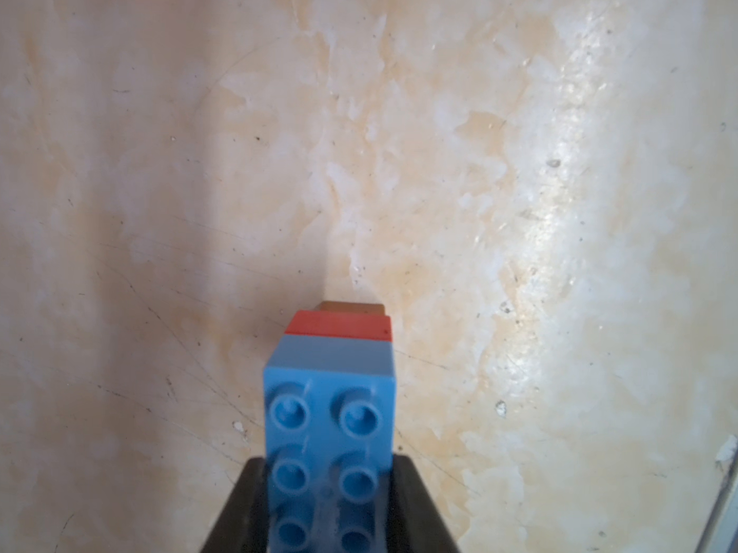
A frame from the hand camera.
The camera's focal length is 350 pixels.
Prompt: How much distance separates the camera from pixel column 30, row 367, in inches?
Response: 7.7 inches from the camera.

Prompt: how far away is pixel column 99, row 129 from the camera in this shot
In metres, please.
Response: I'd say 0.163 metres.

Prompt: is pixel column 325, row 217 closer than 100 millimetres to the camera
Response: no

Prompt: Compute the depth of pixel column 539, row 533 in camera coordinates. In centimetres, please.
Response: Depth: 20.6 centimetres.

